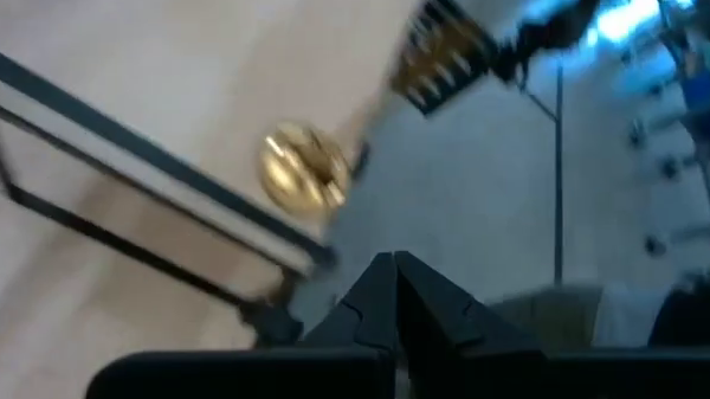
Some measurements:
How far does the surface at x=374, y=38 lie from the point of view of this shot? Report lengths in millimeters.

355

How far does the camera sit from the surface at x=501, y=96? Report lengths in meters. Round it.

2.51

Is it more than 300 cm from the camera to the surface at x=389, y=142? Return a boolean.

False

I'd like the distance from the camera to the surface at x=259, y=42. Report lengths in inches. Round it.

11

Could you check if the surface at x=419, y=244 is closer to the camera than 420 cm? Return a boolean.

True

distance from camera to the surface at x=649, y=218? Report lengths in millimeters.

3145

